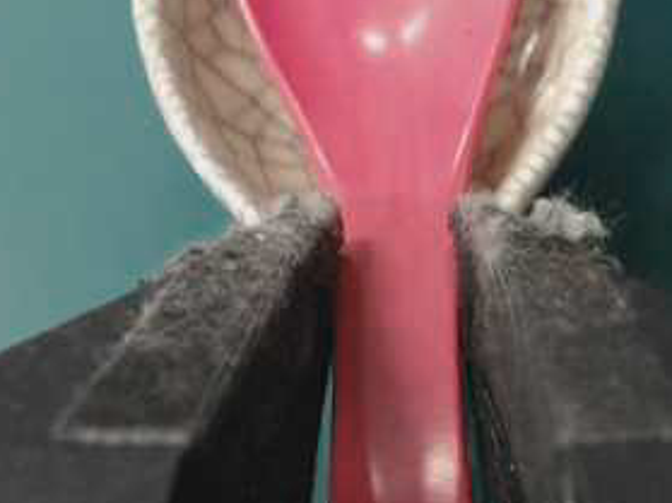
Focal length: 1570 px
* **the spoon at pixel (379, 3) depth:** 19 centimetres.
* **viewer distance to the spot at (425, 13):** 18 centimetres.
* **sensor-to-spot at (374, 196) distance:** 16 centimetres.
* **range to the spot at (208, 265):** 13 centimetres.
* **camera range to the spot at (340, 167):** 17 centimetres.
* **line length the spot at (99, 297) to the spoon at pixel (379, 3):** 5 centimetres.
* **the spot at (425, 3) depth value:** 19 centimetres.
